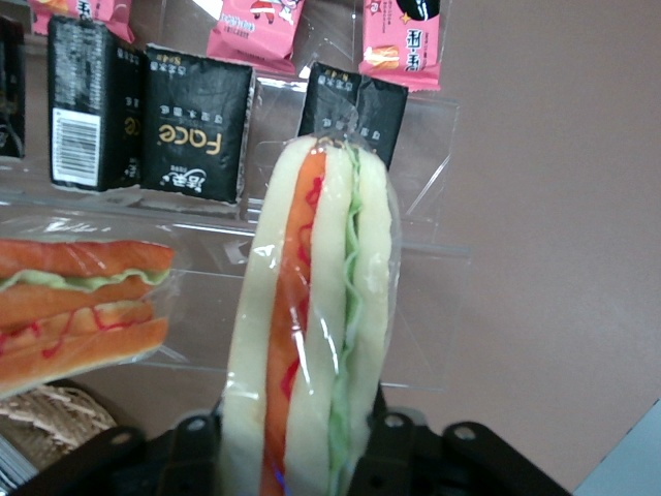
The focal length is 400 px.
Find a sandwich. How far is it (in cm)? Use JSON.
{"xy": [308, 348], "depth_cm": 12.5}
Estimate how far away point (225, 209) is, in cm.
22.6
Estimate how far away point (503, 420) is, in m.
0.39
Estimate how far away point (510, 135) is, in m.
0.33
